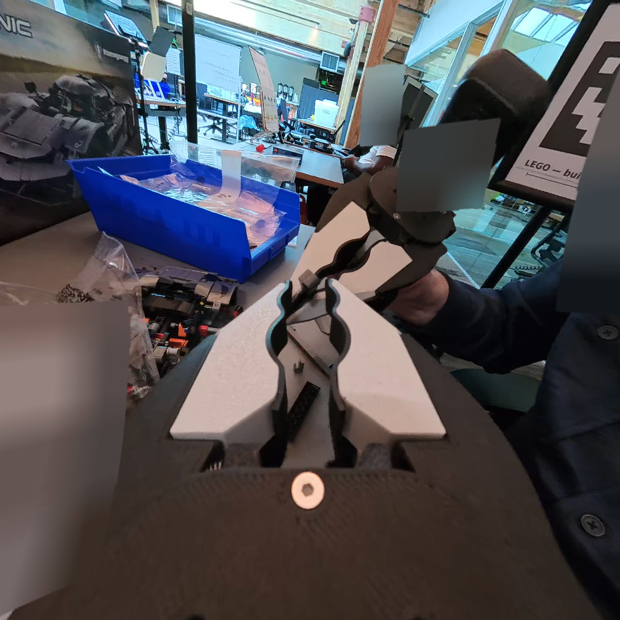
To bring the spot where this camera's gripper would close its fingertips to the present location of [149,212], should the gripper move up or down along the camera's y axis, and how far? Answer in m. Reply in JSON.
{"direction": "up", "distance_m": 0.123}

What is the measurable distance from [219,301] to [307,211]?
181.1cm

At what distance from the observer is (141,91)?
2.287 m

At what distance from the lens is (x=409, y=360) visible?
0.083 metres

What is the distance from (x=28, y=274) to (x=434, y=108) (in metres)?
5.452

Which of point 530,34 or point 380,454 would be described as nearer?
point 380,454

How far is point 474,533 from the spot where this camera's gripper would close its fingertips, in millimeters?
123

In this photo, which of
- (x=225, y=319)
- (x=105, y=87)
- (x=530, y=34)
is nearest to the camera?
(x=225, y=319)

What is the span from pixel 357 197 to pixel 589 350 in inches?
10.72

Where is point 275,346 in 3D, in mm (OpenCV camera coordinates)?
(-13, 14, 97)

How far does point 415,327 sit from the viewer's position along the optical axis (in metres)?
0.363

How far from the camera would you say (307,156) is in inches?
80.50

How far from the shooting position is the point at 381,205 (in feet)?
0.621

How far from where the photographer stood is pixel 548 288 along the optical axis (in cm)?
32.3

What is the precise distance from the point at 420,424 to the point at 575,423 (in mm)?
295

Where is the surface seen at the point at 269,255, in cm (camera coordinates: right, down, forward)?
(-6.6, -8.8, 42.0)

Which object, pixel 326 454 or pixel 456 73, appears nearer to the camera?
pixel 326 454

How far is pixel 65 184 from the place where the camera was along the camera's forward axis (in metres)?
0.422

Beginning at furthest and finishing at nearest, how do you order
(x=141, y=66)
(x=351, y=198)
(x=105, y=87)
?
(x=141, y=66), (x=105, y=87), (x=351, y=198)

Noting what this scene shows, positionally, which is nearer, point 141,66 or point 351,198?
point 351,198

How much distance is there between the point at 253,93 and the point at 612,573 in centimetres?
658.4

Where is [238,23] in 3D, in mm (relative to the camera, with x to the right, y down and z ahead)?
(-1353, -5439, 4943)

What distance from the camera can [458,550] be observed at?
0.138 ft

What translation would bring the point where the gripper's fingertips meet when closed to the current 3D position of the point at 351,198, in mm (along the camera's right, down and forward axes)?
(30, -67, 41)

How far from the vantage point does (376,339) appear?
0.092 meters

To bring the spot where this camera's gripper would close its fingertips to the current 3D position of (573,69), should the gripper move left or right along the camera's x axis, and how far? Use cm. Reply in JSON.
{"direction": "right", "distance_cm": 46.9}

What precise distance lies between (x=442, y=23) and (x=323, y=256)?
20.969ft
